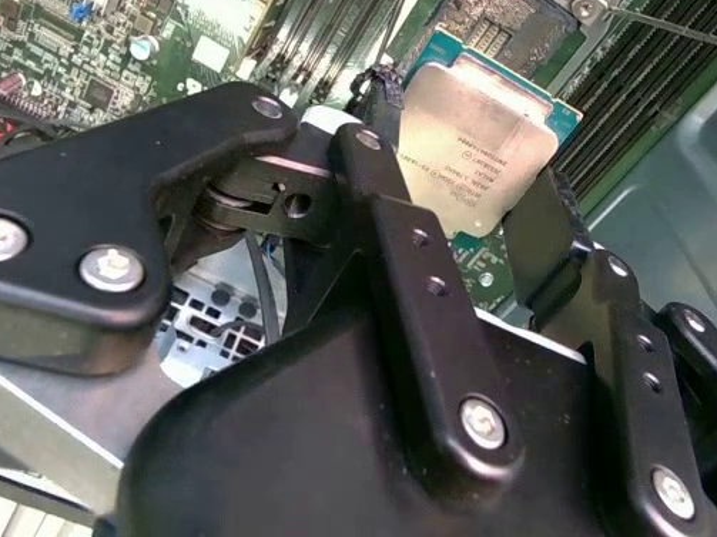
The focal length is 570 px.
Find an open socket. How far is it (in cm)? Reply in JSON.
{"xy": [515, 2], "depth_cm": 22.5}
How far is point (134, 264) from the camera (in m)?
0.065
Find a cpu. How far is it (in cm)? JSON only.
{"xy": [479, 138], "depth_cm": 15.0}
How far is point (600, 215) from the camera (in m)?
0.267
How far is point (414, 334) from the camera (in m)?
0.071
